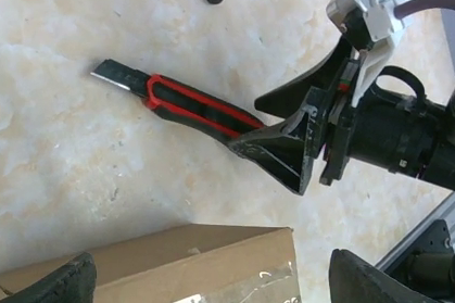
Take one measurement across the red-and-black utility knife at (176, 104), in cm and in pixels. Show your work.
Physical size ≈ 3.1 cm
Opposite edges: (170, 120), (184, 85)
Size in the image = sqrt((184 - 170)^2 + (120 - 85)^2) = 38 px
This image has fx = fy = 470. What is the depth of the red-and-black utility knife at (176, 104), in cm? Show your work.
Depth = focal length * physical size / size in the image = 470 * 3.1 / 38 = 38.3 cm
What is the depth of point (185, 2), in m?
0.42
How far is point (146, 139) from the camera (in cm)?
39.6
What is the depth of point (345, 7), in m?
0.28
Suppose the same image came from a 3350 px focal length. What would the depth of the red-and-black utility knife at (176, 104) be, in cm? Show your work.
Depth = focal length * physical size / size in the image = 3350 * 3.1 / 38 = 273.3 cm
